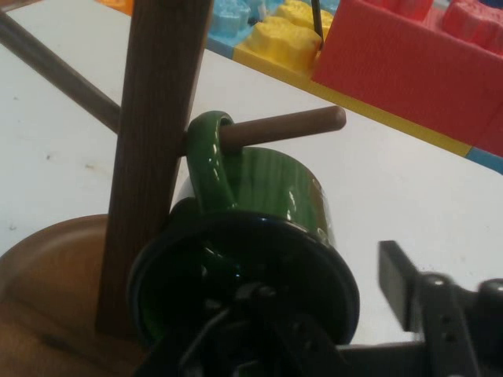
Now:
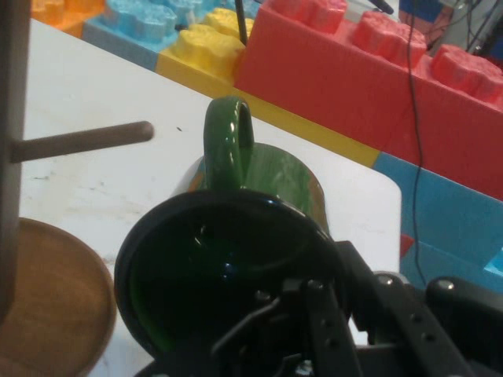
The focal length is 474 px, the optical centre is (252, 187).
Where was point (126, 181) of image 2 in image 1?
hidden
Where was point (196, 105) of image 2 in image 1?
[290, 98]
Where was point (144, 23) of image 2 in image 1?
[219, 17]
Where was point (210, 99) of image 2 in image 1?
[302, 91]
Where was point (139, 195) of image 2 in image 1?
hidden
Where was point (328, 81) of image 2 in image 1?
[415, 71]
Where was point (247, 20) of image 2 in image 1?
[321, 10]
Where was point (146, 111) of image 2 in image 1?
[241, 105]
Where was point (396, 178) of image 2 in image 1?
hidden
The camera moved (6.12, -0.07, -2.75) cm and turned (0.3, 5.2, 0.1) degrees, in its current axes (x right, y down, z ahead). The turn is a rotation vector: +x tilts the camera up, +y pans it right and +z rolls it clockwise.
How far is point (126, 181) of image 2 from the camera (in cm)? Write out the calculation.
Same point in image 1: hidden, so can't triangulate
Depth ≈ 43.3 cm
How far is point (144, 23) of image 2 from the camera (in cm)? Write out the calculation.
Same point in image 1: (219, 17)
Lens distortion: small
Corrected for the turn = (219, 17) rotated by (-0.3, -5.2, -0.1) degrees = (175, 18)
Parallax in x = 175 - 144 = 31 px
Pixels from centre = 175 - 252 = -77 px
Depth = (focal length × move right - pixels from centre × move ahead) / parallax = (474 × 6.12 - (-77) × (-2.75)) / 31 = (2900.88 - 211.75) / 31 = 2689.13 / 31 = 86.7 cm
